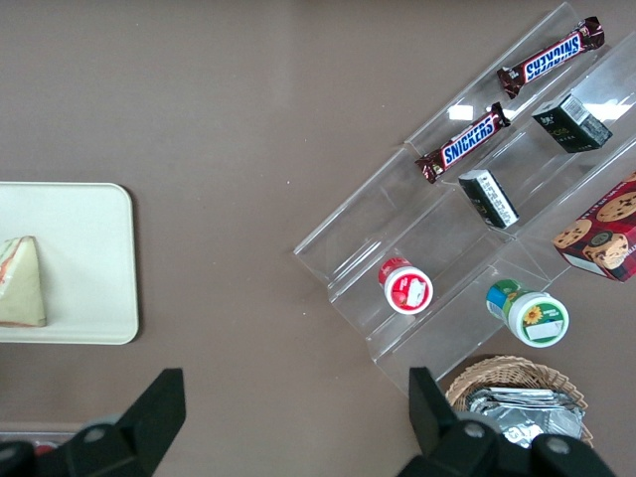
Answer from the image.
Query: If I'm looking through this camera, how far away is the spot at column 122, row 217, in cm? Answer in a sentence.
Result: The camera sees the spot at column 122, row 217 at a depth of 60.8 centimeters.
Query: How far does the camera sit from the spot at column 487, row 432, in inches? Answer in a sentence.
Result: From where the picture was taken, the spot at column 487, row 432 is about 3.9 inches away.
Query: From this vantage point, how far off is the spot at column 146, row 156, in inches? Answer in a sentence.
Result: The spot at column 146, row 156 appears at a camera distance of 23.5 inches.
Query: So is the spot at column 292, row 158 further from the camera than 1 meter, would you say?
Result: nope
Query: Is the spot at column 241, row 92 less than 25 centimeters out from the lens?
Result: nope
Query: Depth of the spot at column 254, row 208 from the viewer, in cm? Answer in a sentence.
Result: In this image, the depth of the spot at column 254, row 208 is roughly 60.4 centimeters.
